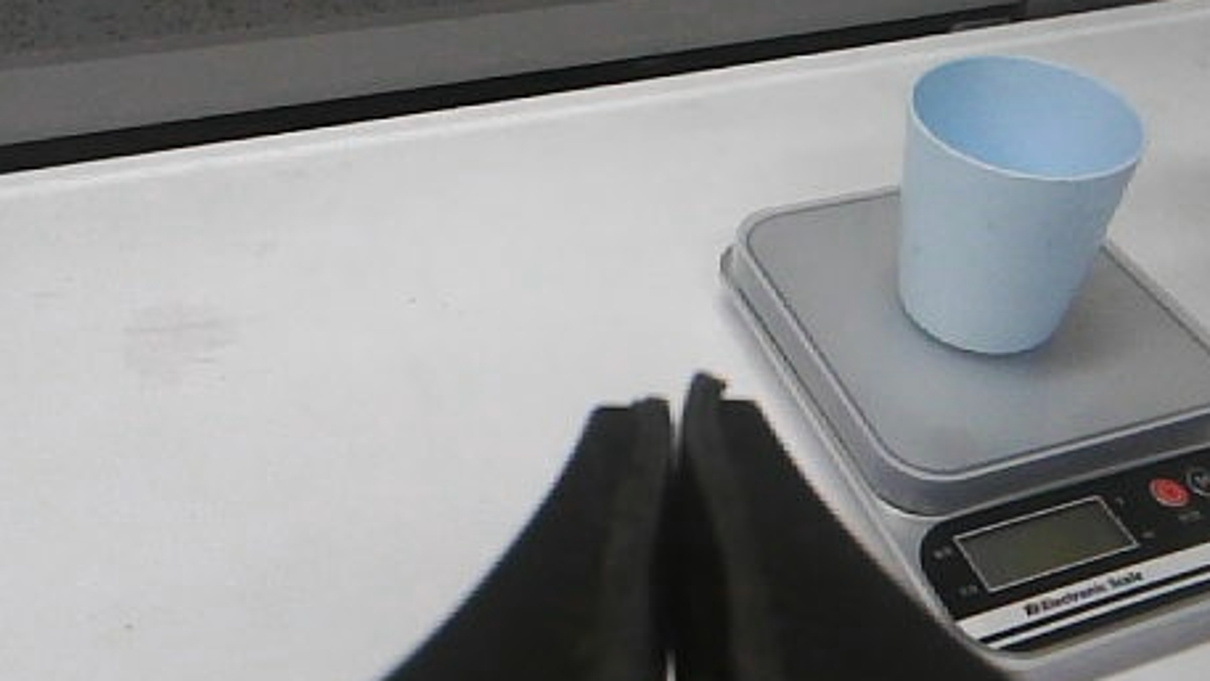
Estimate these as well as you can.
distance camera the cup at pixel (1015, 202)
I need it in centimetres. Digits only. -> 40
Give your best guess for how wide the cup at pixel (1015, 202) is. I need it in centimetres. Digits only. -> 7
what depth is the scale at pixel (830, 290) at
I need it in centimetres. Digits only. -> 47
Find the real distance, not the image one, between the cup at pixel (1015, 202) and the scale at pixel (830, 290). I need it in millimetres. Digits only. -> 95
